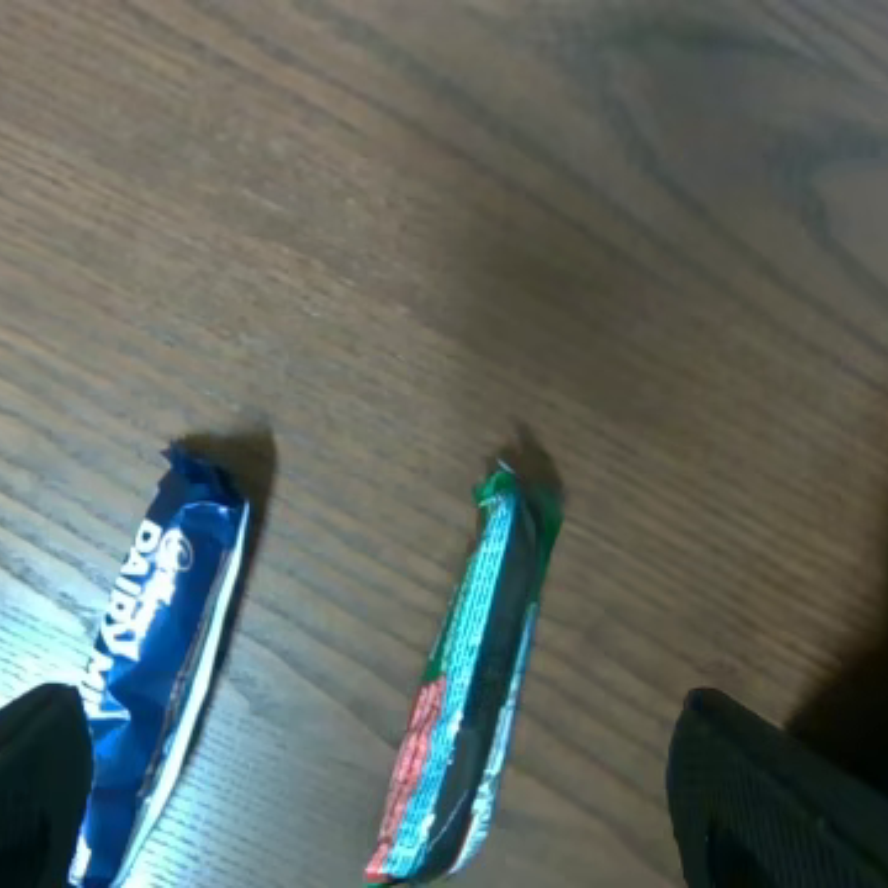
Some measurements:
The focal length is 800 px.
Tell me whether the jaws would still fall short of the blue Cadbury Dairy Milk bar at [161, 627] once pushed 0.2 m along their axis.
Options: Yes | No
No
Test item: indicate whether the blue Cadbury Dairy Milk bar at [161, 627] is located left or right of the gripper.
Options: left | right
left
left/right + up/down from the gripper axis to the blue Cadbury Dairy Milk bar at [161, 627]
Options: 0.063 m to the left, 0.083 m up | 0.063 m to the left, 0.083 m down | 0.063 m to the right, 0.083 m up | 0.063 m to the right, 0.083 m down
0.063 m to the left, 0.083 m down
